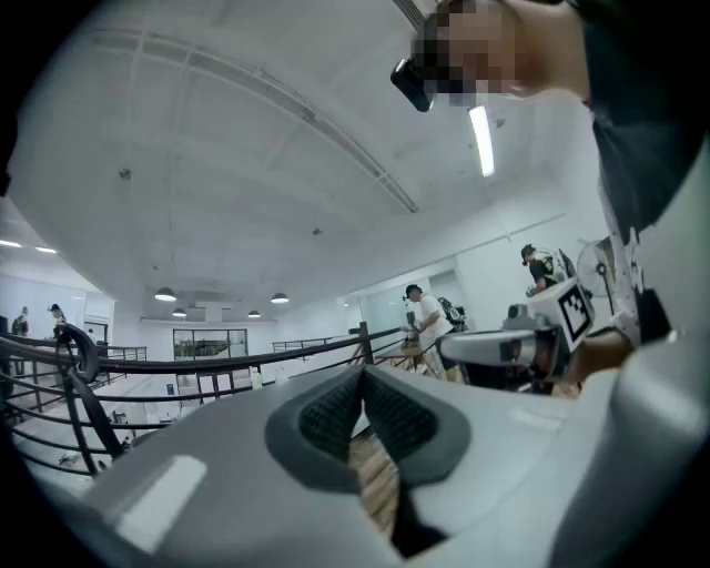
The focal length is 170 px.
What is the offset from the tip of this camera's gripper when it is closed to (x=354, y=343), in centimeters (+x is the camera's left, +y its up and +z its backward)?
(7.4, -69.6, -188.3)

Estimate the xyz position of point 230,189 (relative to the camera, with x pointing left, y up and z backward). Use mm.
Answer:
(2234, 1615, -2245)

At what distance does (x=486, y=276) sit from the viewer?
2.806 metres

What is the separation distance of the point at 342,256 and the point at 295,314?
10.384 feet

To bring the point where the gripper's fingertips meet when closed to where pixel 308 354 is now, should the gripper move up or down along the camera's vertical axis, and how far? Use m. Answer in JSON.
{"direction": "down", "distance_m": 0.643}

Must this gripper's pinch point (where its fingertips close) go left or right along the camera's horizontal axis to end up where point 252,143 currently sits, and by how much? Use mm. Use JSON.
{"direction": "left", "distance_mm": 1482}

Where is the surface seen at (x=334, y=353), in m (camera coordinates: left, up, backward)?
(0.591, -1.656, -3.719)

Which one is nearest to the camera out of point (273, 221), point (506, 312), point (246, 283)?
point (506, 312)

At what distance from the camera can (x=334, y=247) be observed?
503.1cm

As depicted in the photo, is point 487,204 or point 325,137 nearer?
point 325,137

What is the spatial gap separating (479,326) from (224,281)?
7486mm

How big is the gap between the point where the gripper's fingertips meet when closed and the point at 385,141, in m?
2.900

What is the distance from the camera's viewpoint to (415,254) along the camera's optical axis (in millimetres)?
3644

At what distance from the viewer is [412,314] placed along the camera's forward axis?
3596 millimetres

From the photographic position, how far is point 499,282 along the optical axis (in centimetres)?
264.5

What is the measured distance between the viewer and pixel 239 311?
6096 millimetres

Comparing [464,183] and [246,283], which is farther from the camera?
[246,283]

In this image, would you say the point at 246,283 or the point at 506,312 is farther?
the point at 246,283

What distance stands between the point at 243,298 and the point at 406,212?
709.8cm

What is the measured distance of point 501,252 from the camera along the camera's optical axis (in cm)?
261.4

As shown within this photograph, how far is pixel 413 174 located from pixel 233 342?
8359 mm

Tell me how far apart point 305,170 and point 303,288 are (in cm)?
418.4

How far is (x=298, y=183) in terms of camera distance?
2.605 meters

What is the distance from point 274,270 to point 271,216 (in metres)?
2.529

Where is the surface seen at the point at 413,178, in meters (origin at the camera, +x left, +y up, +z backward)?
(-1.019, 2.001, -2.825)

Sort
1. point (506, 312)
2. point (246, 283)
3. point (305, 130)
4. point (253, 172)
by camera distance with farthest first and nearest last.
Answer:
point (246, 283) > point (506, 312) > point (253, 172) > point (305, 130)

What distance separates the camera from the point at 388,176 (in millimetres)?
2610
